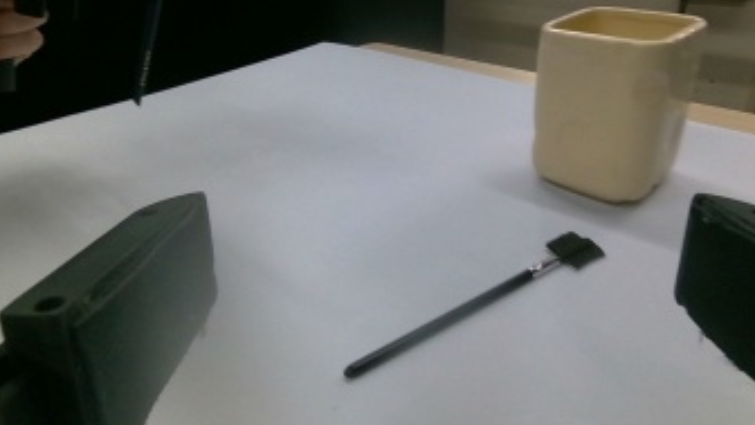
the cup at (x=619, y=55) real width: 93 mm
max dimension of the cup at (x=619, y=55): 134 mm
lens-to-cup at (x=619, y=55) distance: 276 mm
